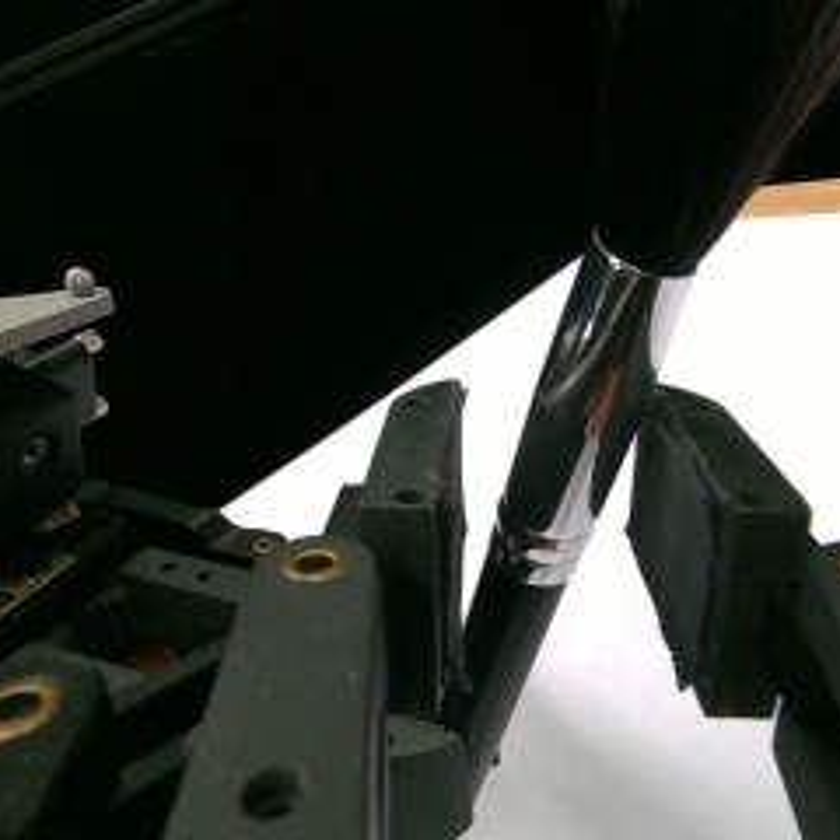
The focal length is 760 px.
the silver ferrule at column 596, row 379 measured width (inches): 0.5
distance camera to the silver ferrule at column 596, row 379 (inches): 3.3
